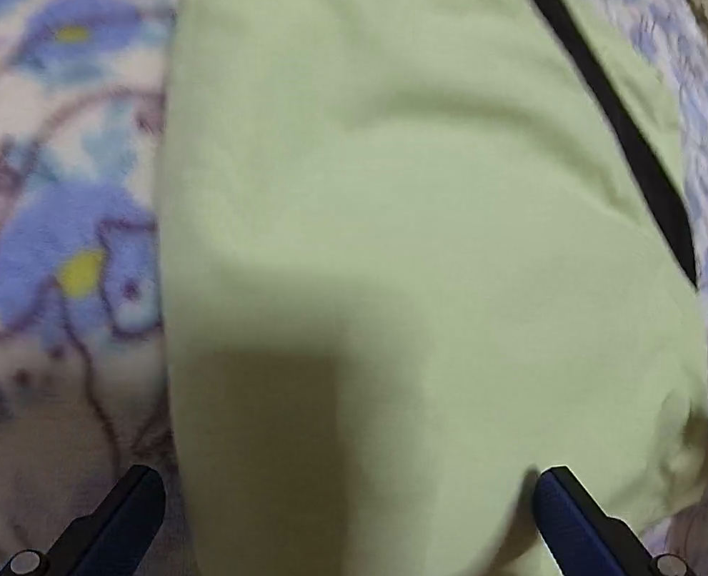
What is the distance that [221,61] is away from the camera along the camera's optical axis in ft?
0.327

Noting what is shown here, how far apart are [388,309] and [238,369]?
0.037 meters

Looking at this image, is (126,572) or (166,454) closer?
(126,572)

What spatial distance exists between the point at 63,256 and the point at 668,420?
0.246 meters

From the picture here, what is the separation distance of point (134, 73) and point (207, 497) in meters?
0.134

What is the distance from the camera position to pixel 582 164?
0.161 metres

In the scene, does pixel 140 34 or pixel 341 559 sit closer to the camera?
pixel 341 559

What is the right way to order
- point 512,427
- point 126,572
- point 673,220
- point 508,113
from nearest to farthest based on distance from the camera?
point 126,572, point 512,427, point 508,113, point 673,220

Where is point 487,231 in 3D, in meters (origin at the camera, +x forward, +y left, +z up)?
(0.124, -0.039, 0.017)

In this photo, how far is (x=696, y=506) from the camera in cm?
23.8

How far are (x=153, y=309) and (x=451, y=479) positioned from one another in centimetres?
9.6

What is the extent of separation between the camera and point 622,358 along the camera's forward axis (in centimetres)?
14.6

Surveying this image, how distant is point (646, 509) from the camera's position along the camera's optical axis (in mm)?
170

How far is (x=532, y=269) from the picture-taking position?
0.129 meters

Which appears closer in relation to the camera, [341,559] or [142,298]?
[341,559]

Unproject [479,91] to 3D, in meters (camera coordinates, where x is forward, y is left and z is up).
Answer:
(0.131, -0.041, 0.066)

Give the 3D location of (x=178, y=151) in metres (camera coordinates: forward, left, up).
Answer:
(0.099, 0.043, 0.035)

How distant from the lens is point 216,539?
3.46 inches

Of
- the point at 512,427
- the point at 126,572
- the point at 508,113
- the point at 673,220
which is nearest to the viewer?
the point at 126,572

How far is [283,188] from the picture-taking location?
100 mm

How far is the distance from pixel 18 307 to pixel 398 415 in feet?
0.361

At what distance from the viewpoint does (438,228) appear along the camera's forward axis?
0.380ft

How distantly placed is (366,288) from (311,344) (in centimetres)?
1.8
